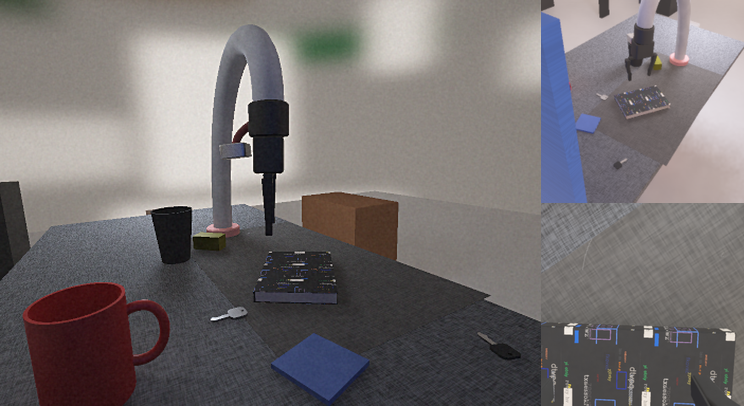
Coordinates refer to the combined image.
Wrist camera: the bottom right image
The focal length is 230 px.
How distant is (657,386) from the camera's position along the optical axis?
19.5 cm

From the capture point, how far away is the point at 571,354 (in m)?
0.192

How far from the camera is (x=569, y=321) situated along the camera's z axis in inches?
8.20

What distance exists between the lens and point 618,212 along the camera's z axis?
201 mm

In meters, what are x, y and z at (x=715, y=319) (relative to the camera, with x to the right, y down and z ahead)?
(0.064, 0.013, 0.209)

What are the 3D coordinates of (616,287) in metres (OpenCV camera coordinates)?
(-0.023, -0.015, 0.206)

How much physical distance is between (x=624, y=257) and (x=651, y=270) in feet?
0.085

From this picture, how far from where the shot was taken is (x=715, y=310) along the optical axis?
8.20 inches

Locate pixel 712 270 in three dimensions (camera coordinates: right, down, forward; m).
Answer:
(0.060, -0.030, 0.205)

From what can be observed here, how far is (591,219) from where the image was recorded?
0.661 ft

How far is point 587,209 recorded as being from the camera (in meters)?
0.201

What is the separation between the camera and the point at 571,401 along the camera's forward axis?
196 millimetres

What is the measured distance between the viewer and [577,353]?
19.2 centimetres
